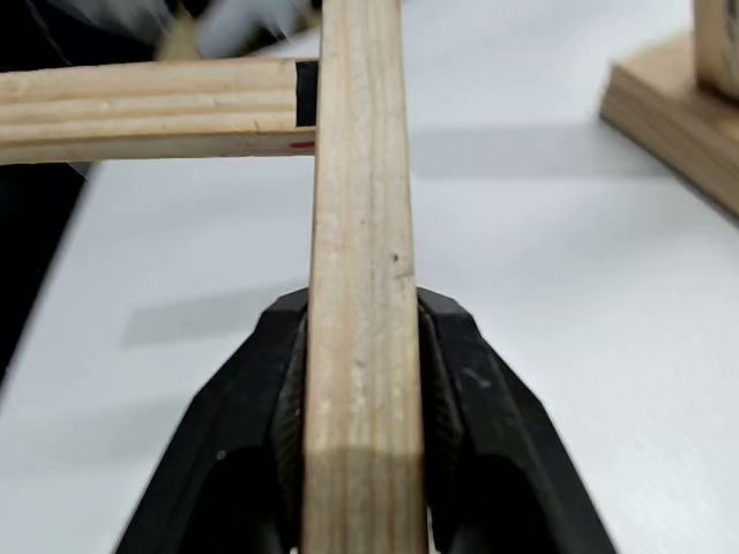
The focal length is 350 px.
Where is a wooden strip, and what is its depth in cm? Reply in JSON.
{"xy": [363, 507], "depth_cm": 6.0}
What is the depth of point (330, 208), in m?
0.081
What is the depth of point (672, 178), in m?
0.163
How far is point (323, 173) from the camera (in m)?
0.084
